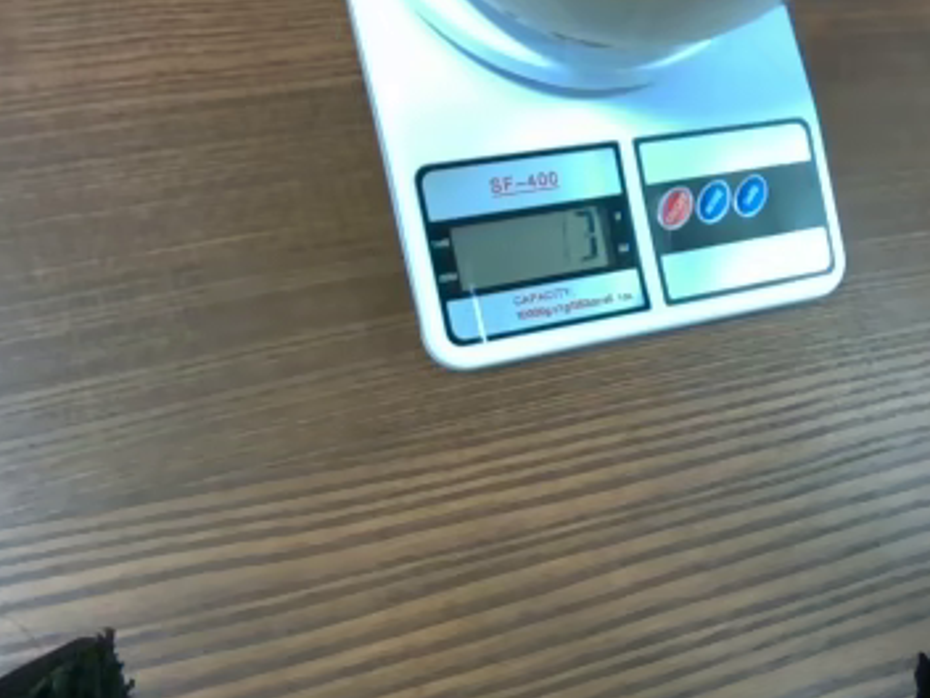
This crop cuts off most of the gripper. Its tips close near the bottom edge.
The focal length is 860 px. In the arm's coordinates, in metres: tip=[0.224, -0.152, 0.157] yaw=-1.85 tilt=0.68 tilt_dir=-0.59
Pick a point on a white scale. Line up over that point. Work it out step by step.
White scale: pixel (608, 175)
Where the gripper would land: (400, 604)
Error right in the picture ≈ 0.058 m
Error up in the picture ≈ 0.135 m
Picture right, in the arm's axes = (cos(yaw), sin(yaw)) = (cos(-1.85), sin(-1.85)) = (-0.276, -0.961)
Picture up, in the arm's axes = (-sin(yaw), cos(yaw)) = (0.961, -0.276)
Move = error right × picture right + error up × picture up = 0.058 × (-0.276, -0.961) + 0.135 × (0.961, -0.276) = (0.114, -0.093) m
Goal = tip + move = (0.224, -0.152) + (0.114, -0.093) = (0.338, -0.245) m
Length of the move = √(0.114² + (-0.093)²) = 0.147 m
Already lined up (within 0.02 m)? 0.147 ≥ 0.02, so no
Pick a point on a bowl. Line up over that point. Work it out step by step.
Bowl: pixel (598, 1)
Where the gripper would land: (400, 604)
Error right in the picture ≈ 0.033 m
Error up in the picture ≈ 0.149 m
Picture right, in the arm's axes = (cos(yaw), sin(yaw)) = (cos(-1.85), sin(-1.85)) = (-0.276, -0.961)
Picture up, in the arm's axes = (-sin(yaw), cos(yaw)) = (0.961, -0.276)
Move = error right × picture right + error up × picture up = 0.033 × (-0.276, -0.961) + 0.149 × (0.961, -0.276) = (0.134, -0.073) m
Goal = tip + move = (0.224, -0.152) + (0.134, -0.073) = (0.358, -0.225) m
Length of the move = √(0.134² + (-0.073)²) = 0.153 m
Already lined up (within 0.02 m)? 0.153 ≥ 0.02, so no
